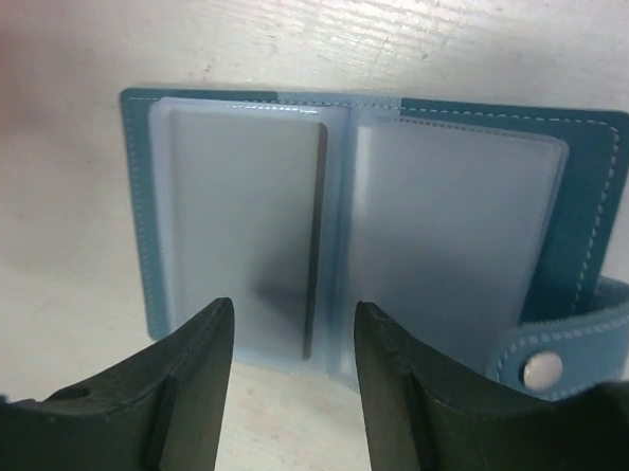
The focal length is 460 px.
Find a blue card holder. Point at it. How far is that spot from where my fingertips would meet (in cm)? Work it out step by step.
Where the fingertips would meet: pixel (292, 309), depth ≈ 14.9 cm
Blue card holder: pixel (325, 200), depth ≈ 15.5 cm
Ahead = object depth − fingertip depth = 15.5 − 14.9 = 0.6 cm
Right of the fingertips ≈ 1.1 cm
Down from the fingertips ≈ -3.6 cm
Distance = √(ahead² + right² + down²) = √(0.6² + 1.1² + (-3.6)²) = 3.8 cm
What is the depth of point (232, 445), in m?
0.22
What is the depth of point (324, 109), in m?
0.14
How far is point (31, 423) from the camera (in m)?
0.04
